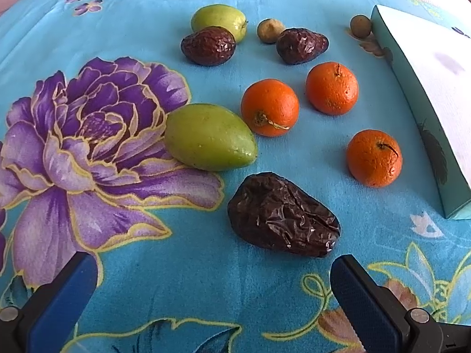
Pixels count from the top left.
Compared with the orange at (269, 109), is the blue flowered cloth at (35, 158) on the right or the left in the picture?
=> left
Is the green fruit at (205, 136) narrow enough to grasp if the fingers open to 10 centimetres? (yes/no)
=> yes
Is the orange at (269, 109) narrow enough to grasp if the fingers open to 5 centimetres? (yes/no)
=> yes
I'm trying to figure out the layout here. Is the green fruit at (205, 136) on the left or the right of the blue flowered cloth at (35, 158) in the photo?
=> right
